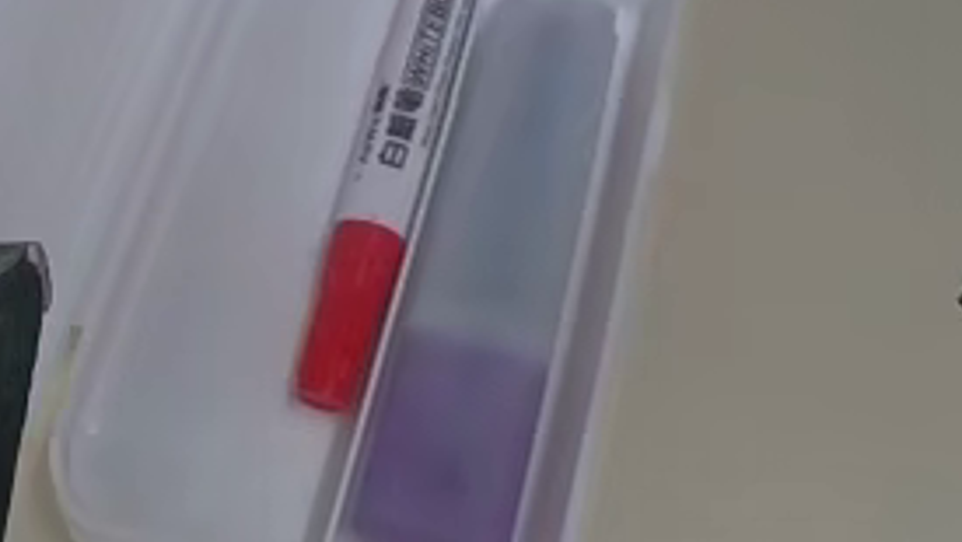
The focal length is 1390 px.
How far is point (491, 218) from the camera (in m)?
0.253
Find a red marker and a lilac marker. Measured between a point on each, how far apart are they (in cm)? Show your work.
Red marker: at (425, 43), depth ≈ 25.8 cm
Lilac marker: at (456, 403), depth ≈ 23.5 cm
Gap across the image ≈ 6.3 cm
Depth gap = 25.8 - 23.5 = 2.3 cm
Distance = √(gap across the image² + depth gap²) = √(6.3² + 2.3²) = 6.7 cm
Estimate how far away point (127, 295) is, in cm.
24.3
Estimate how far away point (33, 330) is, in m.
0.103
